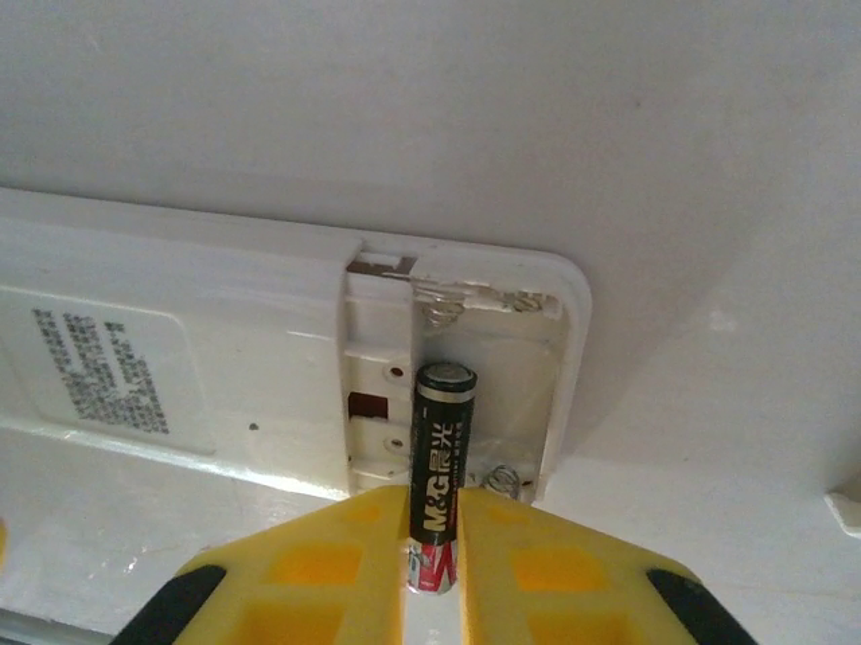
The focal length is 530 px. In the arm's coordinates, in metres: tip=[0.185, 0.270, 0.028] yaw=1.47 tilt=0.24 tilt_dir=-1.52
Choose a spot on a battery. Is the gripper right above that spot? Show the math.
Battery: at (444, 397)
Going straight down, the gripper lands at: (435, 511)
Gap right in the image ≈ 0.001 m
Gap up in the image ≈ 0.026 m
Image right, in the arm's axes = (cos(yaw), sin(yaw)) = (cos(1.47), sin(1.47)) = (0.101, 0.995)
Image up, in the arm's axes = (-sin(yaw), cos(yaw)) = (-0.995, 0.101)
Move = gap right · image right + gap up · image up = 0.001 · (0.101, 0.995) + 0.026 · (-0.995, 0.101) = (-0.026, 0.004) m
Goal = tip + move = (0.185, 0.270) + (-0.026, 0.004) = (0.159, 0.274) m
Distance to move = √((-0.026)² + 0.004²) = 0.026 m
Lined up (within 0.02 m)? 0.026 ≥ 0.02, so no
